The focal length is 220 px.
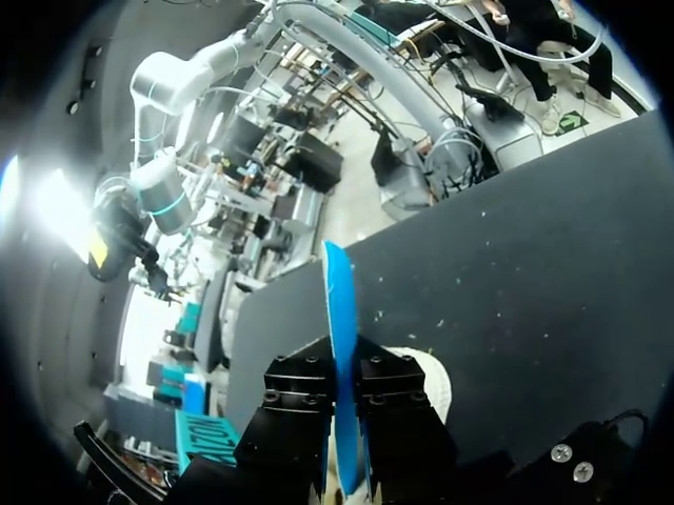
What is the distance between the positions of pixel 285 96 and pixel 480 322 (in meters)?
4.571

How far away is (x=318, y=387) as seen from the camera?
72 millimetres

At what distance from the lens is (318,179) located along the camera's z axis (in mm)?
2072

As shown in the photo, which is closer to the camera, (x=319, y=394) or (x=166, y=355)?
(x=319, y=394)

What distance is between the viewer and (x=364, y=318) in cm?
23.3

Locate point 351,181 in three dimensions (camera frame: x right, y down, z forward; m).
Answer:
(0.074, -0.686, 1.912)

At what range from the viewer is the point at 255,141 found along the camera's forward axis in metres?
1.795

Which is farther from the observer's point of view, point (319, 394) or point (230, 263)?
point (230, 263)

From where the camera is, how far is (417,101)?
64.9 centimetres

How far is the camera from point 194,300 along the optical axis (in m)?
2.334

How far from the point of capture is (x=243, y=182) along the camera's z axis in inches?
88.97

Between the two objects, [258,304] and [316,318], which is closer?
[316,318]

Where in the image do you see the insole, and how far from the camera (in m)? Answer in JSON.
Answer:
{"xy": [339, 304], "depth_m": 0.088}

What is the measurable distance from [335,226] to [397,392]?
1782mm

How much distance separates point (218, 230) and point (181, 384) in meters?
2.678

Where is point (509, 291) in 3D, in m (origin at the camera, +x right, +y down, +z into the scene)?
(0.122, 0.025, 0.129)

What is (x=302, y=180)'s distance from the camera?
6.850 ft

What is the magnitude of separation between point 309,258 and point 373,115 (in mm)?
1232
